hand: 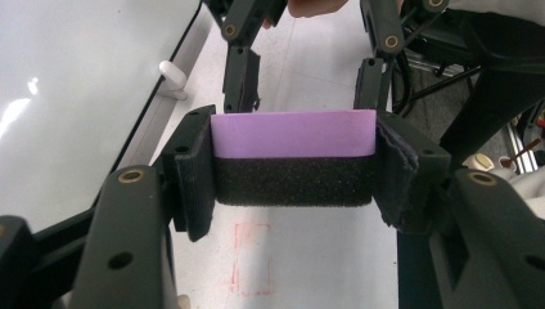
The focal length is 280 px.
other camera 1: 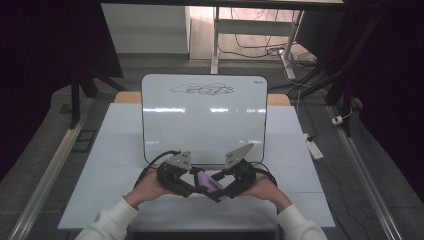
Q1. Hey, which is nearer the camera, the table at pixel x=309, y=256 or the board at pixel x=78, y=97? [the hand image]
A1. the board

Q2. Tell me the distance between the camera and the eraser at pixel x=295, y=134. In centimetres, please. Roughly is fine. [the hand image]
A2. 9 centimeters

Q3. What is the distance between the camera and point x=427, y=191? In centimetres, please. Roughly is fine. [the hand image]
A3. 8 centimeters

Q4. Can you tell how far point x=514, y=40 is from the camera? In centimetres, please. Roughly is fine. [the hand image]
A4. 29 centimeters

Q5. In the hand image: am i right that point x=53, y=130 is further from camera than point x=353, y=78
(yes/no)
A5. no

